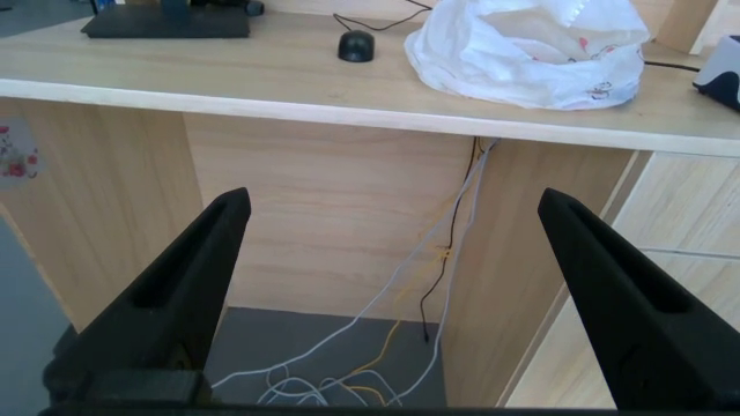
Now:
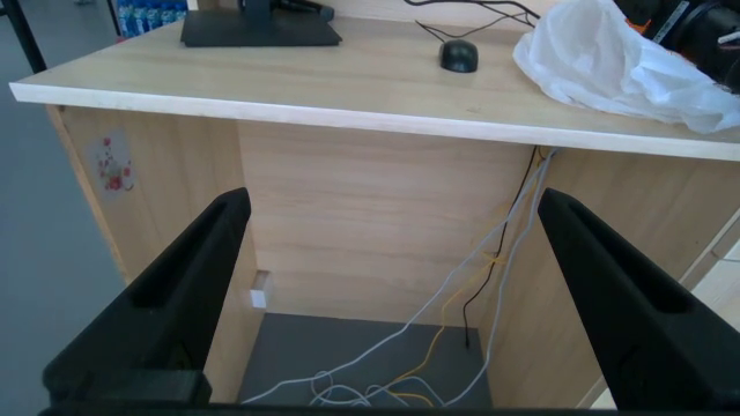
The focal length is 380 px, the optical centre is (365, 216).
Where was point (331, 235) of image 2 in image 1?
[284, 228]
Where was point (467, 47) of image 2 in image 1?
[364, 38]
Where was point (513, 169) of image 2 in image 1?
[456, 162]
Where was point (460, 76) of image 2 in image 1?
[351, 66]
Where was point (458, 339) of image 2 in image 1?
[417, 333]
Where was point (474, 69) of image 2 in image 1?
[370, 59]
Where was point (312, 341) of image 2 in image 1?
[271, 334]
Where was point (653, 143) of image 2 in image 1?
[511, 128]
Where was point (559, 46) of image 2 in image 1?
[435, 35]
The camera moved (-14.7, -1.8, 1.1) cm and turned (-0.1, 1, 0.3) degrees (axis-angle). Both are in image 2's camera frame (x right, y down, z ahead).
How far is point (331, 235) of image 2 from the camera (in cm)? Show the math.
Same point in image 1: (284, 228)
Lens distortion: small
With the camera's turn undone = (284, 228) rotated by (0.1, -1, -0.3) degrees = (277, 228)
Disparity in x = 277 - 331 = -54 px
Pixels from centre = 277 - 365 = -88 px
Depth = (focal length × move right - pixels from centre × move ahead) / disparity = (380 × (-14.7) - (-88) × 1.1) / (-54) = (-5586 - (-96.8)) / (-54) = -5489.2 / (-54) = 101.7 cm
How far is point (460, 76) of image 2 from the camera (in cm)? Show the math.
Same point in image 1: (351, 66)
Lens distortion: small
With the camera's turn undone = (351, 66) rotated by (0.1, -1, -0.3) degrees = (344, 65)
Disparity in x = 344 - 460 = -116 px
Pixels from centre = 344 - 365 = -21 px
Depth = (focal length × move right - pixels from centre × move ahead) / disparity = (380 × (-14.7) - (-21) × 1.1) / (-116) = (-5586 - (-23.1)) / (-116) = -5562.9 / (-116) = 48.0 cm
